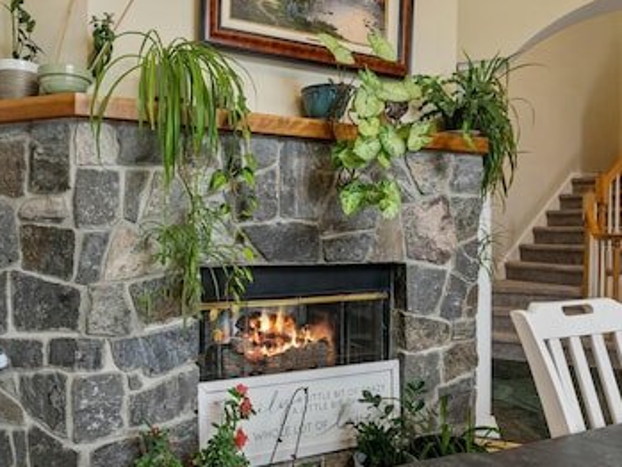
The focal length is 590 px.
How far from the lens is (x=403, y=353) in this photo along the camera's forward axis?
106 inches

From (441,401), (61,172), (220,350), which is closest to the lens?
(61,172)

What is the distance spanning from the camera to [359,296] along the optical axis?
8.64ft

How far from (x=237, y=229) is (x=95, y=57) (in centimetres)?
78

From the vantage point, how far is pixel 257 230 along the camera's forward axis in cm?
223

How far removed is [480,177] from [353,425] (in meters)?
1.27

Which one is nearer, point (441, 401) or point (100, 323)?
point (100, 323)

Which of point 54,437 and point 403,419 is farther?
point 403,419

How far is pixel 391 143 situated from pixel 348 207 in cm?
28

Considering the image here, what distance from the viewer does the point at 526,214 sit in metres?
6.60

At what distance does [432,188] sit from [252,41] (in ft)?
3.33

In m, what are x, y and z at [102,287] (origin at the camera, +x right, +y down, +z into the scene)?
(-0.68, 0.18, 1.83)

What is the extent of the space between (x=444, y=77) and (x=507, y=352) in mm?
2562

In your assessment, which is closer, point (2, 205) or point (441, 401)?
point (2, 205)

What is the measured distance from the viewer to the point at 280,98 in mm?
2427

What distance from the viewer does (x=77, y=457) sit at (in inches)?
71.1

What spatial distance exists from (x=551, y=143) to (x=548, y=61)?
2.81 ft

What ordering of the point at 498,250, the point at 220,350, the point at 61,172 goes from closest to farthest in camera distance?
the point at 61,172 < the point at 220,350 < the point at 498,250

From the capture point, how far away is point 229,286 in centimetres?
213

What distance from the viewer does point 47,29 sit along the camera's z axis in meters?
1.99

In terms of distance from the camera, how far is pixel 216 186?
1.97 m

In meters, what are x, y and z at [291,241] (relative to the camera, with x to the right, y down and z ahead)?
(-0.09, 0.03, 2.32)

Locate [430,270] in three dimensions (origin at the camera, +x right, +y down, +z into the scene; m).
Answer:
(0.52, 0.16, 2.72)
